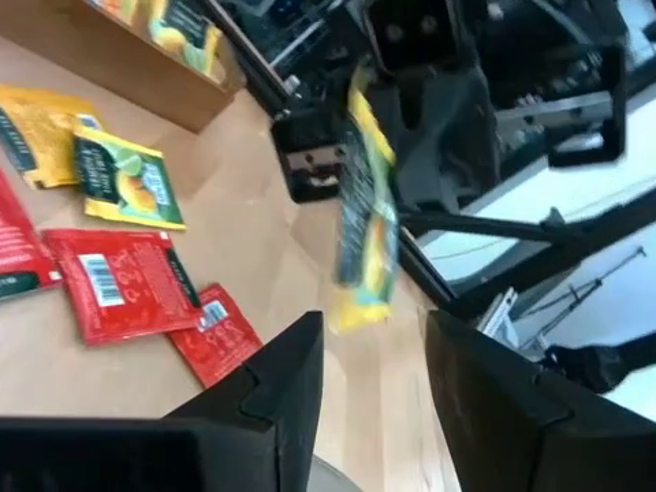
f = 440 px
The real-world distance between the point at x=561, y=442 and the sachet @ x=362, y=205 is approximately 11 cm.
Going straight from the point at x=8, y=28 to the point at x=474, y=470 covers 33 cm.
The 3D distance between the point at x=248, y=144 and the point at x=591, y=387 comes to 68 cm.
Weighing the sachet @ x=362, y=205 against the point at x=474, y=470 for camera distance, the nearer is the point at x=474, y=470.
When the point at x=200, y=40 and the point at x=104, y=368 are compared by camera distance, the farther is the point at x=200, y=40.
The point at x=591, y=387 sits 73 cm from the camera.
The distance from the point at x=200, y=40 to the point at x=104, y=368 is 28 cm.
